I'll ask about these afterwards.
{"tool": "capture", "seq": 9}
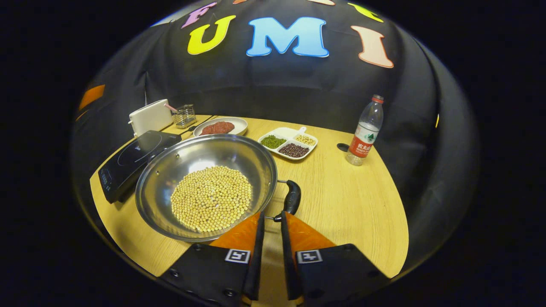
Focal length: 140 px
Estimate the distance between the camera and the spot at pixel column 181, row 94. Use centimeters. 62.9 cm.
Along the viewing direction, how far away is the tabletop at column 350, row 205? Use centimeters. 24.1 cm.
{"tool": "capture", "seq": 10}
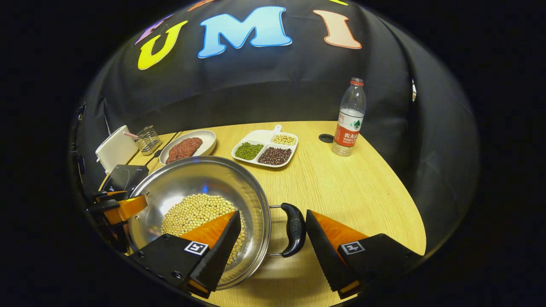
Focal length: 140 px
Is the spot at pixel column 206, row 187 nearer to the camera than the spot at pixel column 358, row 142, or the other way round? The spot at pixel column 206, row 187.
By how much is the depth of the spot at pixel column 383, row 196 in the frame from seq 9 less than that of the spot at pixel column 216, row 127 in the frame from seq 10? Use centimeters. 28.1 cm.
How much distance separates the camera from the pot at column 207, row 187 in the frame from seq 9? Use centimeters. 25.4 cm.
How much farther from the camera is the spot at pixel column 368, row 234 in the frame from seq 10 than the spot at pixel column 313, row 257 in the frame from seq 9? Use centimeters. 10.2 cm.
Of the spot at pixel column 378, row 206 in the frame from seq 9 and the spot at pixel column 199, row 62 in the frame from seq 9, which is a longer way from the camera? The spot at pixel column 199, row 62 in the frame from seq 9.
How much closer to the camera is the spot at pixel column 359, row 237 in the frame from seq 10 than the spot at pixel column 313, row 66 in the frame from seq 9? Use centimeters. 34.7 cm.
